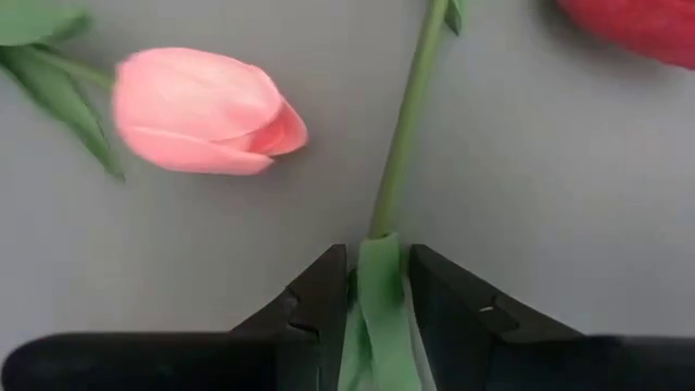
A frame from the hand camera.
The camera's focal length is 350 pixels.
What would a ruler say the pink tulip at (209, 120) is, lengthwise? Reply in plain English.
Roughly 46 mm at its longest.
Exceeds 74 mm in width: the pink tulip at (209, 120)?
No
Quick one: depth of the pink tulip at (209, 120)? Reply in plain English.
83 mm from the camera.
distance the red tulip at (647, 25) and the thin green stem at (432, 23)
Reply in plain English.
Roughly 44 mm in a straight line.
